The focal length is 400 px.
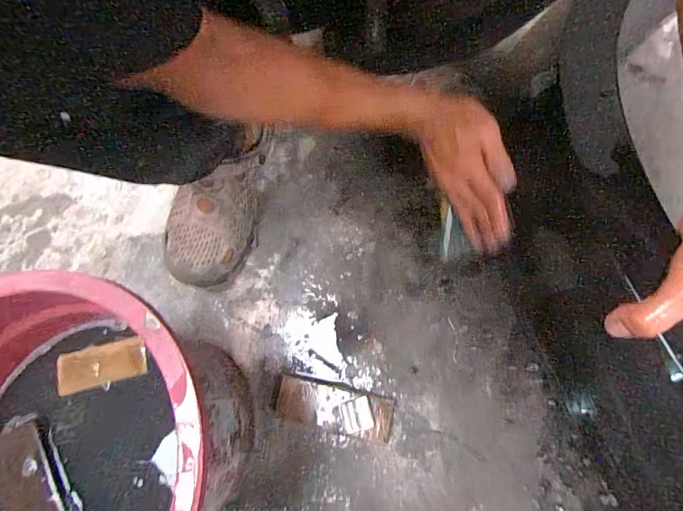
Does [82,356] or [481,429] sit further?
[481,429]

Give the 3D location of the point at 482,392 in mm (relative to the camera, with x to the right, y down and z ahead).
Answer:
(164, 160, 461)

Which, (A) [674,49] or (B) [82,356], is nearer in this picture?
(B) [82,356]

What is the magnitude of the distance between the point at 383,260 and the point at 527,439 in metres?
0.27

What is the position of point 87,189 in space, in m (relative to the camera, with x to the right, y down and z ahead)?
(-0.370, -0.098, 0.611)

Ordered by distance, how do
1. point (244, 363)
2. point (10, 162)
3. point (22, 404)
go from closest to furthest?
point (22, 404)
point (244, 363)
point (10, 162)

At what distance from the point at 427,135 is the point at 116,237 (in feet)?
1.46

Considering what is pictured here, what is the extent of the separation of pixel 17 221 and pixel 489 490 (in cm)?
73.1

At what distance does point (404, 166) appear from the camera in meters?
0.53

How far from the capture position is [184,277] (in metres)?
0.50

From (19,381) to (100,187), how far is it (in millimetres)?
301

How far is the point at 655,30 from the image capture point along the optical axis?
22.39 inches

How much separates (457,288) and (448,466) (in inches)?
7.93

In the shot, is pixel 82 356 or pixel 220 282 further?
pixel 220 282

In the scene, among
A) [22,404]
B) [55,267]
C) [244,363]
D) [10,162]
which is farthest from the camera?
[10,162]

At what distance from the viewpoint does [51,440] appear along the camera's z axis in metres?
0.39

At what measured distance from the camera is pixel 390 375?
47.9 centimetres

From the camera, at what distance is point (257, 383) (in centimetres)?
49.4

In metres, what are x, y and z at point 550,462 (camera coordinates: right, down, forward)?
(0.230, 0.227, 0.432)

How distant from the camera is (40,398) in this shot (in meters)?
0.40

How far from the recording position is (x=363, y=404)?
448 mm

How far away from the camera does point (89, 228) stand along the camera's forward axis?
0.59 meters

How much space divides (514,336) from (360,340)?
18.4cm
